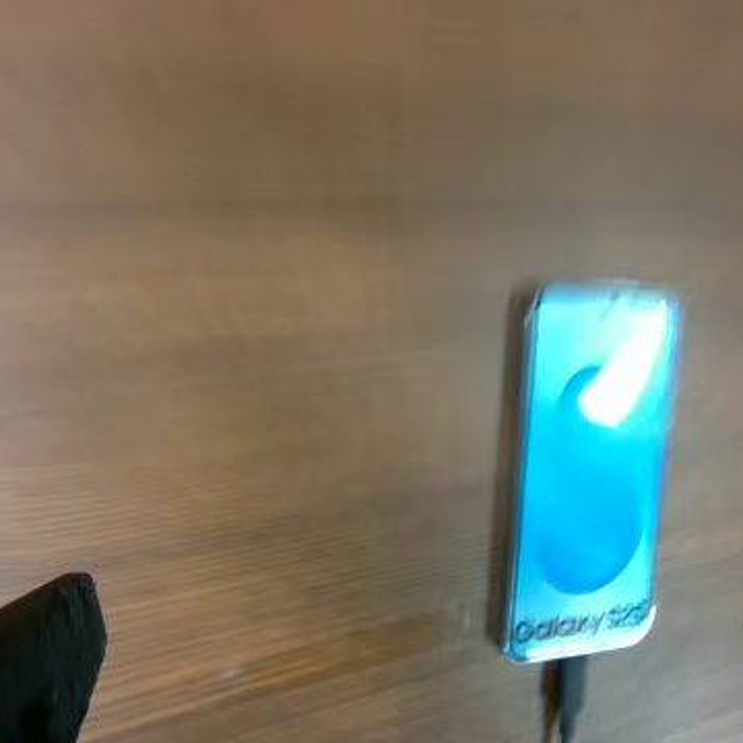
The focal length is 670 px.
you're the gripper. is the phone at (599, 327) less than 0.3 metres from your fingertips? Format: JSON
Answer:
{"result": true}
